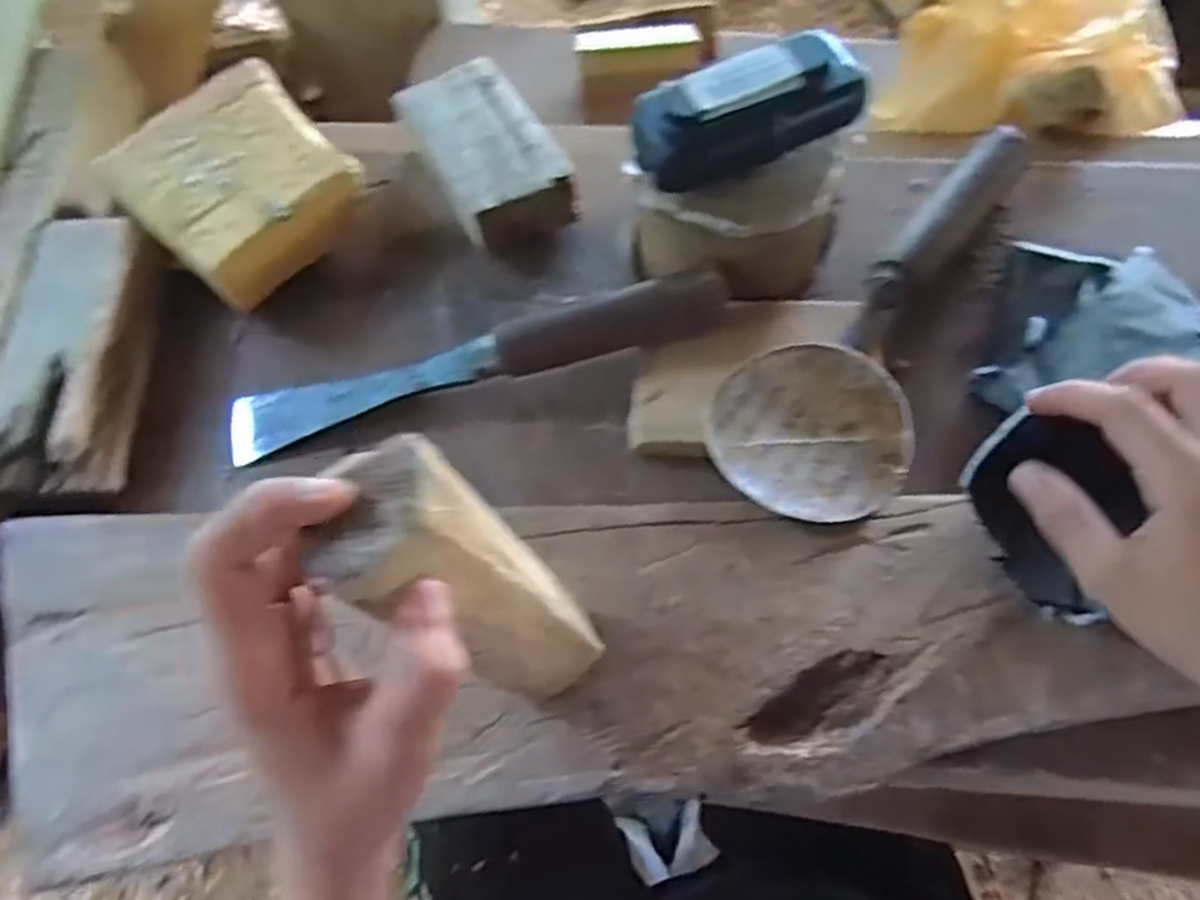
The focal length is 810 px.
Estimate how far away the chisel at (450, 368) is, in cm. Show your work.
Endpoints: (230, 436), (725, 292)
Physical size ~ 26.7 cm
Size in the image = sqrt((725 - 230)**2 + (436 - 292)**2) = 516 px
Distance from the camera = focal length * physical size / size in the image = 810 * 26.7 / 516 = 41.9 cm
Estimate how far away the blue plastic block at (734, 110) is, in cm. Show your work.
Endpoints: (634, 163), (863, 68)
Physical size ~ 11.4 cm
Size in the image = sqrt((863 - 634)**2 + (163 - 68)**2) = 248 px
Distance from the camera = focal length * physical size / size in the image = 810 * 11.4 / 248 = 37.2 cm
